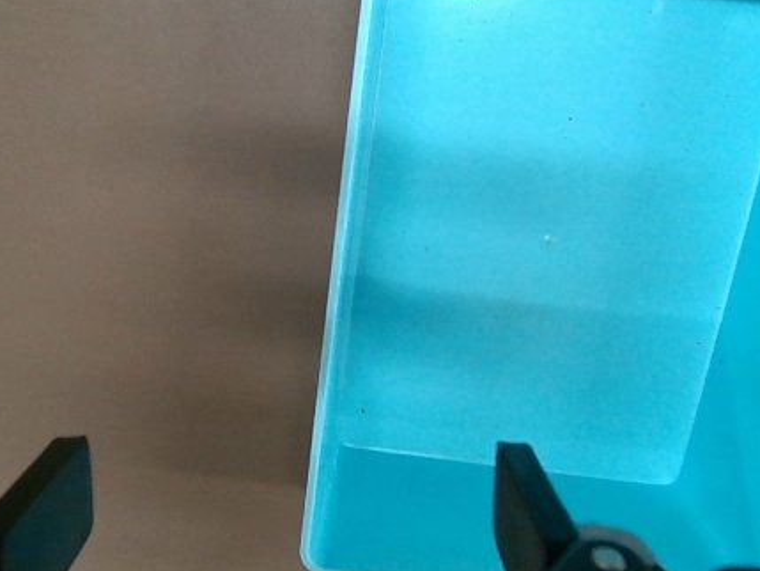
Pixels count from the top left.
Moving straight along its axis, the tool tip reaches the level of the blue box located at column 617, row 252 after 23 cm.
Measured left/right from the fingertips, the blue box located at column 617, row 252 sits 17 cm right.
